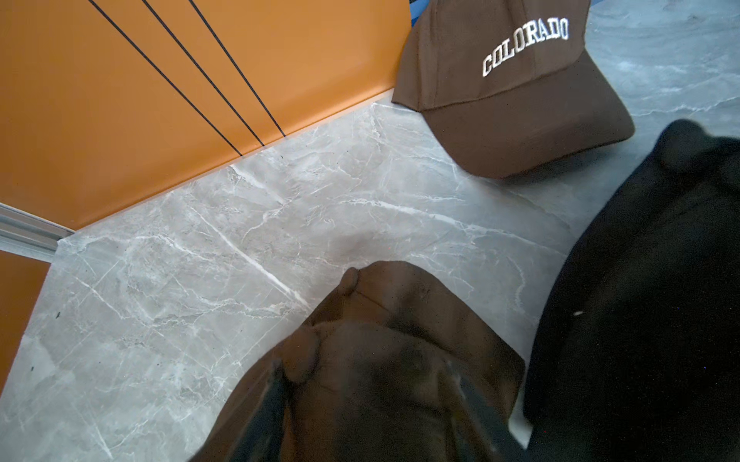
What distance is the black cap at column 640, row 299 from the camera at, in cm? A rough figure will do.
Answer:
~10 cm
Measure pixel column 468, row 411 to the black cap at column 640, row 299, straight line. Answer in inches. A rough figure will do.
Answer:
~4 in
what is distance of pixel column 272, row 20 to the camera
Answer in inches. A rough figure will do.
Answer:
~11 in
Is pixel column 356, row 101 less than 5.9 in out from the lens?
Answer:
No
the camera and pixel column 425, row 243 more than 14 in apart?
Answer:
No
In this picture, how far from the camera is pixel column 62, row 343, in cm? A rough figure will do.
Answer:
~31 cm
